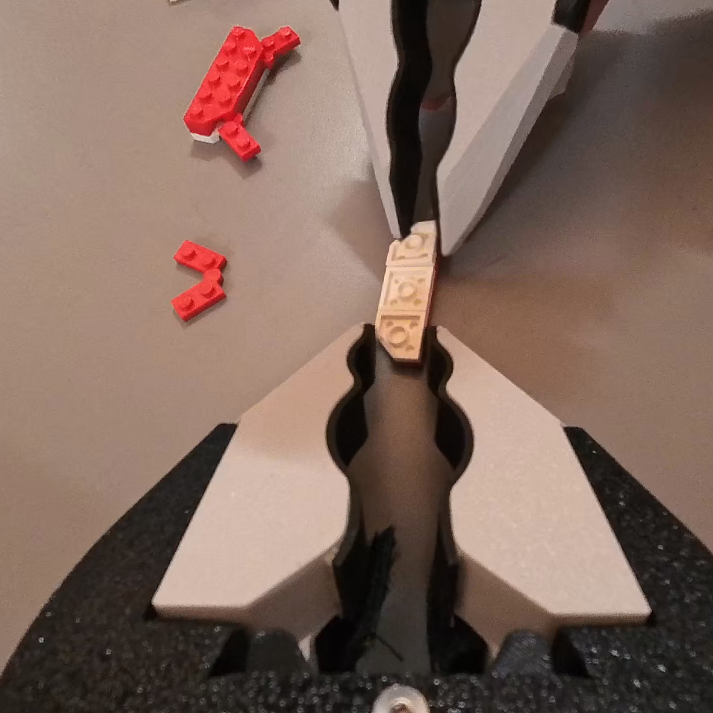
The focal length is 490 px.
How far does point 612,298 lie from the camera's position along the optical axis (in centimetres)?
15.4

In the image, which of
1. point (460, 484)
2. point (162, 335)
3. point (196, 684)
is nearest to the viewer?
point (196, 684)

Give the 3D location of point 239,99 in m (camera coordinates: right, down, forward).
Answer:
(-0.042, -0.094, 0.190)

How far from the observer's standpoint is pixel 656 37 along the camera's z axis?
192mm

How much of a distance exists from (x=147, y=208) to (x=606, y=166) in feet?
0.55

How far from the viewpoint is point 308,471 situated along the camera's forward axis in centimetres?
8.4

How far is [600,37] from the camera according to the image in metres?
0.20

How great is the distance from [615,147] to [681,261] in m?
0.05

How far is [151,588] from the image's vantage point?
0.07 m

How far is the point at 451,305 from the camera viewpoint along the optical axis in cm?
15.9

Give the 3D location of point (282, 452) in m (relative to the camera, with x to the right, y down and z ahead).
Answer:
(-0.013, 0.018, 0.089)

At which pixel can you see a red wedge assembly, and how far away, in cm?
(227, 90), 19.1 cm

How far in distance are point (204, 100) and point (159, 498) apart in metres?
0.16

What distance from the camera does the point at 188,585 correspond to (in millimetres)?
67

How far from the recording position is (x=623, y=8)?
0.652 feet

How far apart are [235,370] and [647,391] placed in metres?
0.13

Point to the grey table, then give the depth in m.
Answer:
[694,365], 0.143 m

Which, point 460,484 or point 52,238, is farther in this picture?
point 52,238
